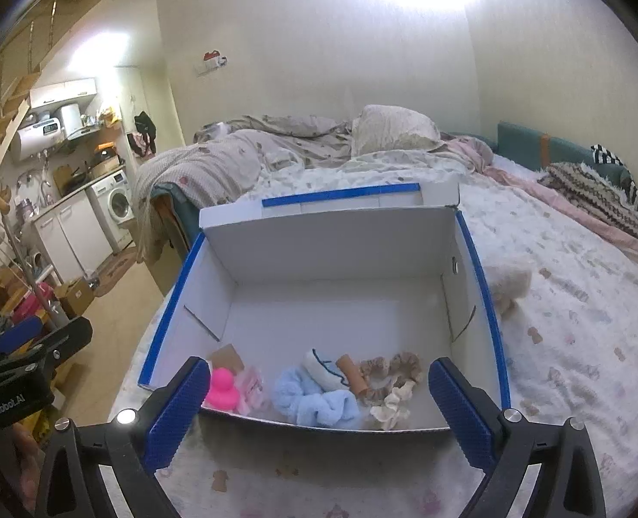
[request] Which of these is closer to the viewer: the light blue towel scrunchie at [310, 400] or the cream plush toy at [511, 282]?
[reply] In the depth comparison of the light blue towel scrunchie at [310, 400] and the cream plush toy at [511, 282], the closer one is the light blue towel scrunchie.
[request] Tell me how far into the scene the pink duck at [223, 390] sits, measured from the camera. Answer in meters.
[reply] The depth at the pink duck at [223, 390] is 0.270 meters.
[request] Verify: pixel [443, 201] has smaller depth from the camera than the cream scrunchie at [394, 406]. (Y/N)
[reply] N.
[request] Has pixel [402, 437] got more than 0.17 meters of space between it and the camera? (Y/N)
[reply] Y.
[request] Relative to the camera, is pixel [247, 338] nearer than the white-and-blue rolled cloth at [323, 369]? (Y/N)
[reply] N.
